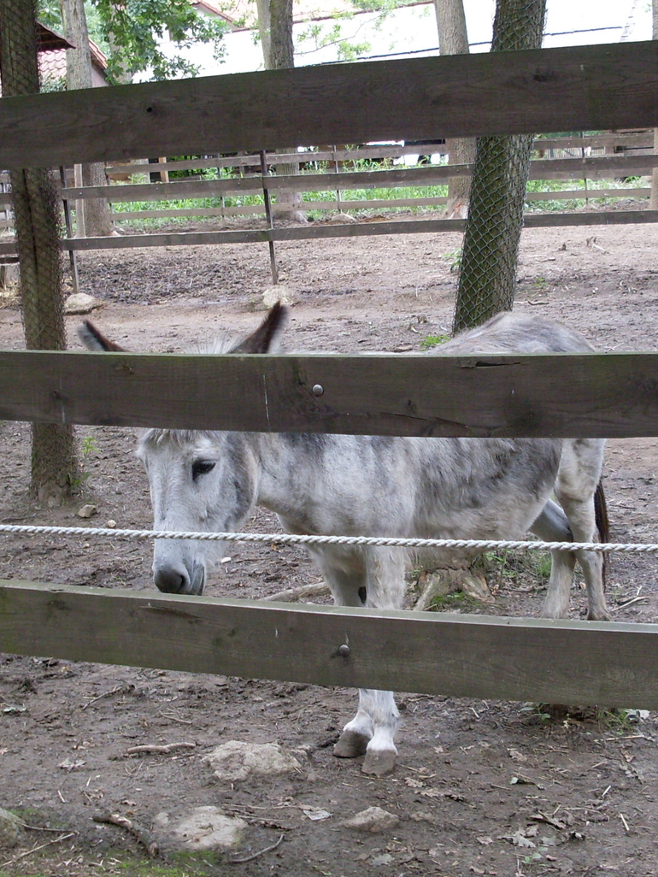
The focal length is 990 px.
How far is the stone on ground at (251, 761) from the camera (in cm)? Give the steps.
Endpoints: (206, 765), (289, 751)
True size ~ 29.8 cm
Size in the image = sqrt((289 - 206)**2 + (765 - 751)**2) = 84 px
Distance = focal length * true size / size in the image = 990 * 29.8 / 84 = 351.2 cm
